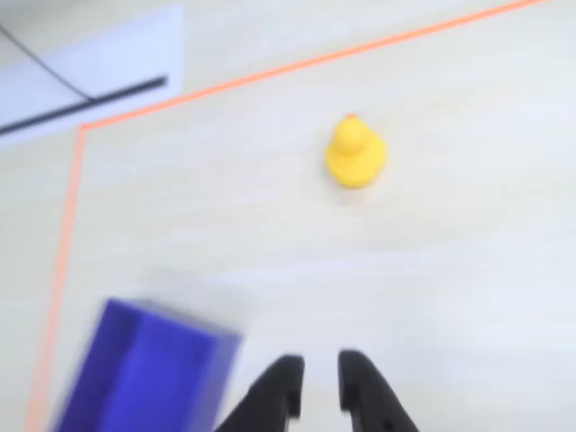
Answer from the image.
Is the spot at pixel (211, 400) more remote from the camera than the spot at pixel (174, 307)? (Y/N)
=> N.
Is the spot at pixel (415, 408) nearer the camera than the spot at pixel (124, 360), or is it the reverse? Tell me briefly.
=> The spot at pixel (415, 408), I think.
How far into the scene is the blurred box at (163, 397), counting from the camera? Round it. Tell me briefly.
=> Around 31 cm.
Could you estimate how far the spot at pixel (240, 363) is from the camera? Round it. Tell me briefly.
=> Looks like 31 cm.
How far is the spot at pixel (177, 393) from where the picture was taken? Round it. Tell me briefly.
=> It's roughly 31 cm from the lens.
Find the distance between the spot at pixel (240, 363) and the blurred box at (163, 397). Round it. Tell me briefly.
=> Approximately 7 cm.
